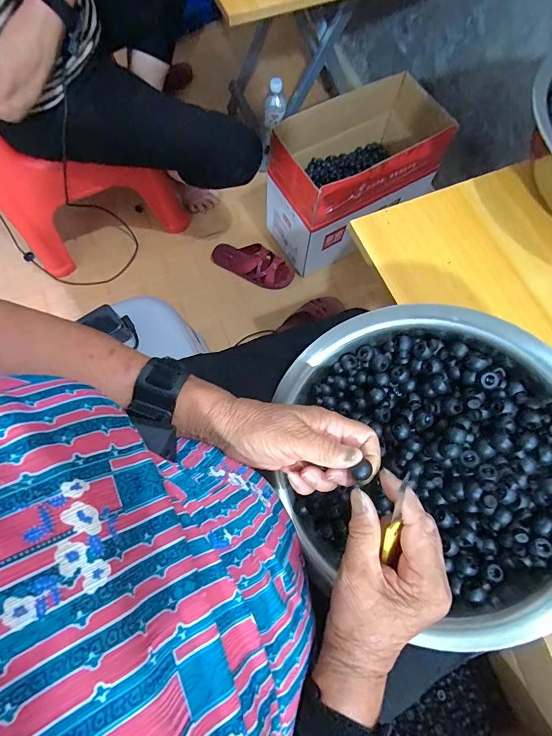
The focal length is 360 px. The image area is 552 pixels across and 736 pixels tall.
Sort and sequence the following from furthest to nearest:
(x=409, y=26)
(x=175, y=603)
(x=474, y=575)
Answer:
(x=409, y=26)
(x=474, y=575)
(x=175, y=603)

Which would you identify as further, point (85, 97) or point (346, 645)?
point (85, 97)

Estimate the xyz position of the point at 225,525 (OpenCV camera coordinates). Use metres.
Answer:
(-0.035, 0.108, 0.245)

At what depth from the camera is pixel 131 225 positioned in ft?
3.463

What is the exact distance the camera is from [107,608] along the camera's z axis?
150 mm

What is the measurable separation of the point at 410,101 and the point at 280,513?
1.003 m

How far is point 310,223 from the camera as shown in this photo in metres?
0.810

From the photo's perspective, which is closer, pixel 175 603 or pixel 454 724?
pixel 175 603

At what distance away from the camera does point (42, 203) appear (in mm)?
802

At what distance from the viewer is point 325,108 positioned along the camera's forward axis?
0.819 m

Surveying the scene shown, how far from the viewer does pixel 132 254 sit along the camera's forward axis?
39.95 inches

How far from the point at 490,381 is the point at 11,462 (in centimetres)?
34.5

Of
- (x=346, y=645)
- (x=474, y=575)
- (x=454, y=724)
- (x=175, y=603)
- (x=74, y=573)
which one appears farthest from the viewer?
(x=454, y=724)

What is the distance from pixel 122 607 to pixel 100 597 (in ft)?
0.036

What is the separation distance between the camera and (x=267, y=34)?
43.77 inches

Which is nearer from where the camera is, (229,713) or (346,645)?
(229,713)

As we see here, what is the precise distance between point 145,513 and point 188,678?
0.077 m

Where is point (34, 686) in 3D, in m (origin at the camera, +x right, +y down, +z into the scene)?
(-0.086, 0.113, 0.127)

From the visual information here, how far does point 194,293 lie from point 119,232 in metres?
0.298

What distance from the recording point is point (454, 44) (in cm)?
89.0

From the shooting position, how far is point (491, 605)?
11.82 inches

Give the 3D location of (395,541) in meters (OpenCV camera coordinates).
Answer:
(0.088, 0.127, 0.263)

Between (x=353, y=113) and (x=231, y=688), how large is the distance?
3.485 feet
